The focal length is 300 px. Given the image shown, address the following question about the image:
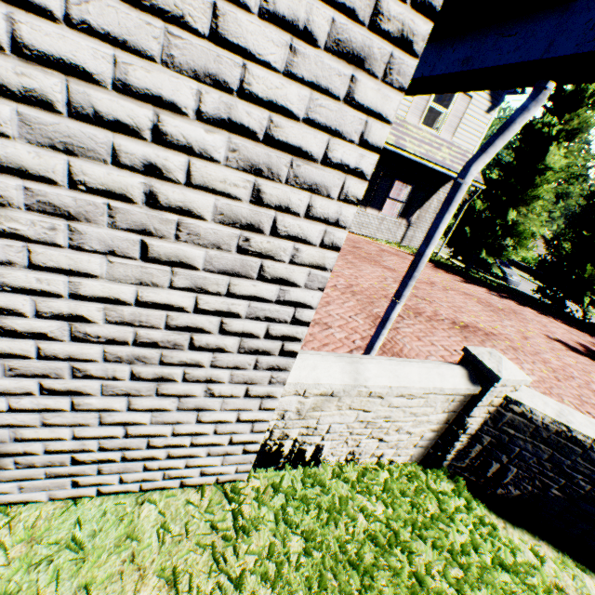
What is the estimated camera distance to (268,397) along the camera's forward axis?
75.7 inches

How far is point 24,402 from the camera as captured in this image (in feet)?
4.78

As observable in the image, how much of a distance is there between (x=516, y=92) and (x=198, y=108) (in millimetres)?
15212

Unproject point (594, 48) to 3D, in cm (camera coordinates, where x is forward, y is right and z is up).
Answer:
(149, 149, 125)

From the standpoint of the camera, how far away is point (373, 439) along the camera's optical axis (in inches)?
109

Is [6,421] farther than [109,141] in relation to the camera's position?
Yes

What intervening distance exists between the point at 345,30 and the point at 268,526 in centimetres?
295

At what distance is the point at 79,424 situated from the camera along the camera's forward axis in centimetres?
162

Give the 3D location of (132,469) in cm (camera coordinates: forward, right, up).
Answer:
(192, -106, -111)

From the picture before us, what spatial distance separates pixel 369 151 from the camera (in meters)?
1.29

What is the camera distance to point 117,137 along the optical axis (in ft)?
3.37

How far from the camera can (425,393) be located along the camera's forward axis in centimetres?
262

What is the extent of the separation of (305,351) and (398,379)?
807 millimetres

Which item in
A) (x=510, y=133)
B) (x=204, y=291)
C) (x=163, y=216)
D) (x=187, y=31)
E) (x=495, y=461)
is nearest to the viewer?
(x=187, y=31)

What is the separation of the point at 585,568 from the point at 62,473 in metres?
4.62

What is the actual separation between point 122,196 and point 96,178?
9cm

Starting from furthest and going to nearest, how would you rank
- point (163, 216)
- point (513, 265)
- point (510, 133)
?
point (513, 265), point (510, 133), point (163, 216)

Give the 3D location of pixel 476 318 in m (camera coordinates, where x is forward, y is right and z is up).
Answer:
(7.26, 4.37, -0.51)

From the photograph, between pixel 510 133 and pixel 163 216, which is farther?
pixel 510 133

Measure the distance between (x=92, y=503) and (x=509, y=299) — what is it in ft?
39.3

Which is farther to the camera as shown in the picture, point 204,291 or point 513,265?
point 513,265

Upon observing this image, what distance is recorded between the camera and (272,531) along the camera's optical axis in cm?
222

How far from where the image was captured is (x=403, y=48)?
1.13 meters
